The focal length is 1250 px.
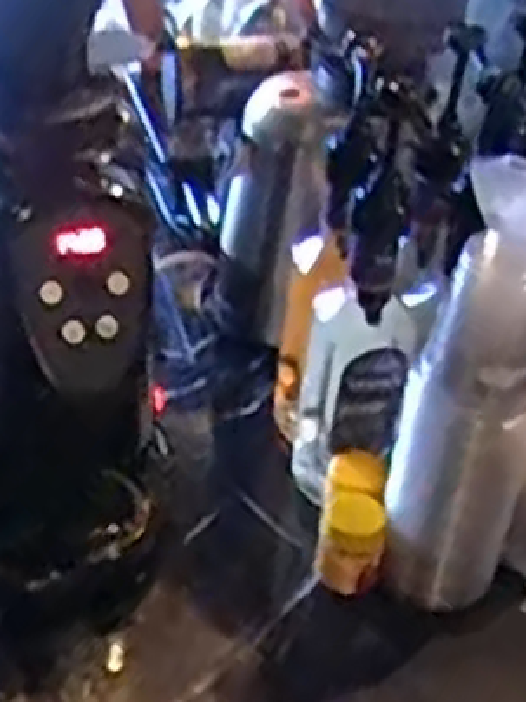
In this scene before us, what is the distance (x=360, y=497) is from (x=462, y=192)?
234 mm

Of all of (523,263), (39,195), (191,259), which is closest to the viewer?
(39,195)

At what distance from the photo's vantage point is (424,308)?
0.920m

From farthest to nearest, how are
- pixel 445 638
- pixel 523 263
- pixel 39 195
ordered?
pixel 445 638 > pixel 523 263 > pixel 39 195

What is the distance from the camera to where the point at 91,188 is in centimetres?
74.0

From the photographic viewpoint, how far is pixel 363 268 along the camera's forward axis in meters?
0.880

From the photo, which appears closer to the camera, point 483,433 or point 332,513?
point 483,433

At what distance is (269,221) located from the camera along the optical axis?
1061 mm

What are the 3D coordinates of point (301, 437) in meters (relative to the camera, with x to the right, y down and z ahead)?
(0.031, 0.070, 1.021)

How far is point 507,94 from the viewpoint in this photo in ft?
2.909

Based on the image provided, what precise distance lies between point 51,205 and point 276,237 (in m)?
0.357

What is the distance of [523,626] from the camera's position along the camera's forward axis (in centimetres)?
92.0

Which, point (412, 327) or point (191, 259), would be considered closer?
point (412, 327)

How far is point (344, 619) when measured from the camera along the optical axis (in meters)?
0.914

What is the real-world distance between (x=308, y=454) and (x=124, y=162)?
12.57 inches

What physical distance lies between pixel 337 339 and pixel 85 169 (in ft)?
0.855

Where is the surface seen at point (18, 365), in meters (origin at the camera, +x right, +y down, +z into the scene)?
(-0.155, 0.009, 0.784)

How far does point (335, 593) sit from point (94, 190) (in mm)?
356

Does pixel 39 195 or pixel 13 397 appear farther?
pixel 13 397

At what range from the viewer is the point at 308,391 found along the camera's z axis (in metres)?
0.979

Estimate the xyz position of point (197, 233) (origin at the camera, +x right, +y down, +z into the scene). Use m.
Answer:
(-0.067, -0.120, 1.269)

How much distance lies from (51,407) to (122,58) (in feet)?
2.256

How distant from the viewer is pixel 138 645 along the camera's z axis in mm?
856
